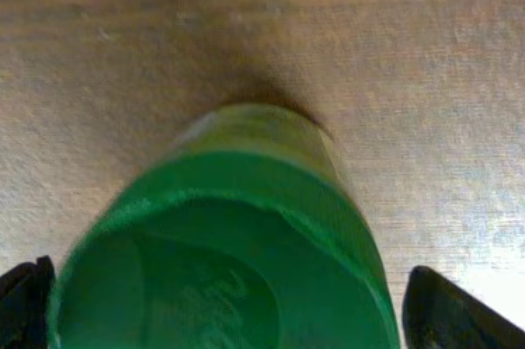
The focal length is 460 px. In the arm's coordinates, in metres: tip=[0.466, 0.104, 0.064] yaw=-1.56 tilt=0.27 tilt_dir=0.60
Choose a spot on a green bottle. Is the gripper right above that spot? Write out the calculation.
Green bottle: at (223, 285)
Going straight down, the gripper lands at: (216, 291)
Error right in the picture ≈ 0.003 m
Error up in the picture ≈ 0.010 m
Picture right, in the arm's axes = (cos(yaw), sin(yaw)) = (cos(-1.56), sin(-1.56)) = (0.011, -1.000)
Picture up, in the arm's axes = (-sin(yaw), cos(yaw)) = (1.000, 0.011)
Move = error right · picture right + error up · picture up = 0.003 · (0.011, -1.000) + 0.010 · (1.000, 0.011) = (0.010, -0.003) m
Target = tip + move = (0.466, 0.104) + (0.010, -0.003) = (0.476, 0.101) m
Length of the move = √(0.010² + (-0.003)²) = 0.010 m
Lined up (within 0.02 m)? 0.010 < 0.02, so yes
